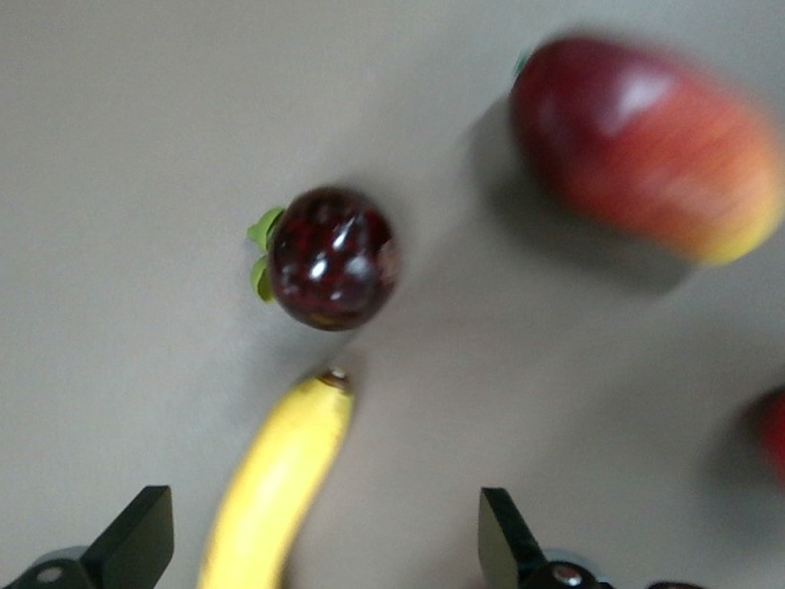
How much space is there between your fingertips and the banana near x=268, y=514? roughly 8.0 centimeters
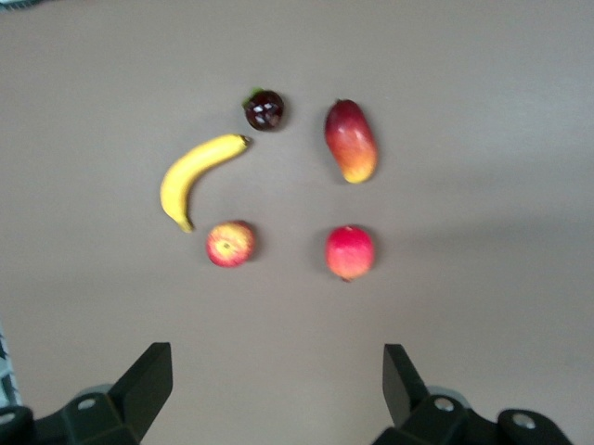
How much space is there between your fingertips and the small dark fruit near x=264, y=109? roughly 43.5 centimeters
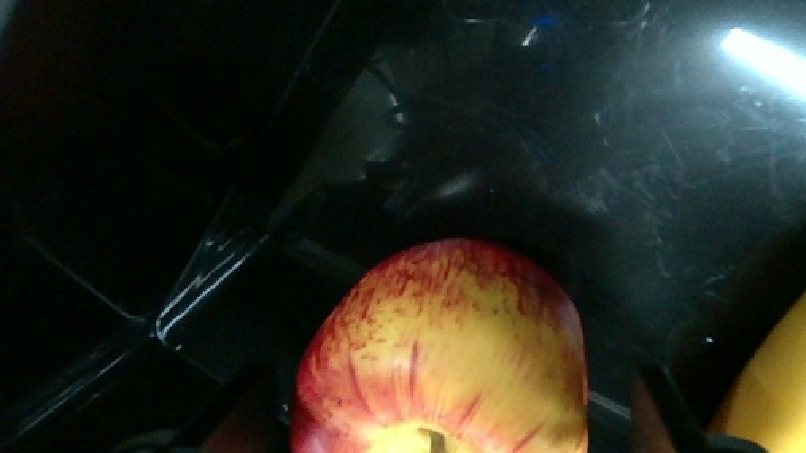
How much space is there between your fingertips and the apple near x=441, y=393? roughly 4.6 centimeters
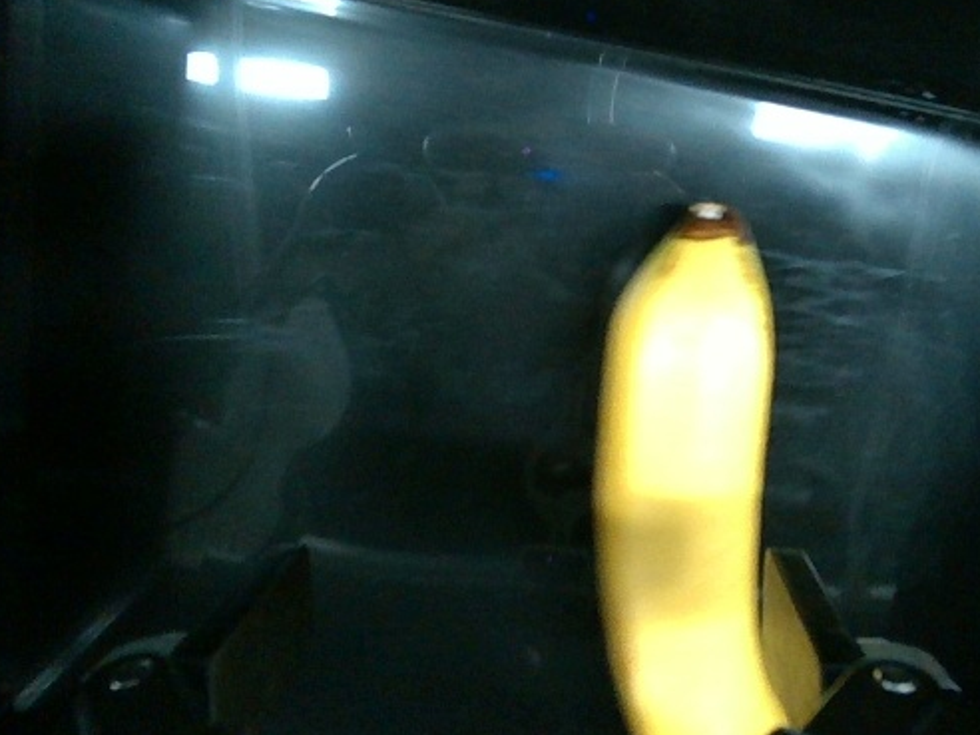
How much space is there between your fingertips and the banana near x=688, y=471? roughly 4.1 centimeters
